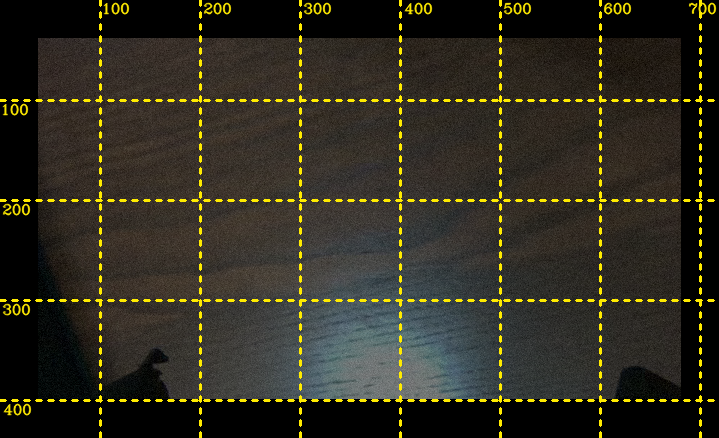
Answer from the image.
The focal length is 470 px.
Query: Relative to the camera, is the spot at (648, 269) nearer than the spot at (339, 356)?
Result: Yes
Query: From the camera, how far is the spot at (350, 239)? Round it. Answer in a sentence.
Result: The scene depth at the spot at (350, 239) is 21 cm.
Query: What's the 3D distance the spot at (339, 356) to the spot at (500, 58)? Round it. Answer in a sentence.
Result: The spot at (500, 58) lies at a distance from the spot at (339, 356) of about 15 cm.
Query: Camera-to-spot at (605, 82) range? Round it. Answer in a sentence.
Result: The spot at (605, 82) has a depth from the camera of 18 cm.
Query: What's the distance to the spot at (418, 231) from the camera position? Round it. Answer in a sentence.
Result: The image puts the spot at (418, 231) at a depth of 20 cm.
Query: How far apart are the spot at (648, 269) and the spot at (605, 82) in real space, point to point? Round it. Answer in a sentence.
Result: The direct distance between the spot at (648, 269) and the spot at (605, 82) works out to 8 cm.
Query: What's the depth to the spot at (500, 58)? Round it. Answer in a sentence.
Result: The spot at (500, 58) appears at a camera distance of 18 cm.
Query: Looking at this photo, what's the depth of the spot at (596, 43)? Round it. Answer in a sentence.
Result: The depth of the spot at (596, 43) is 17 cm.
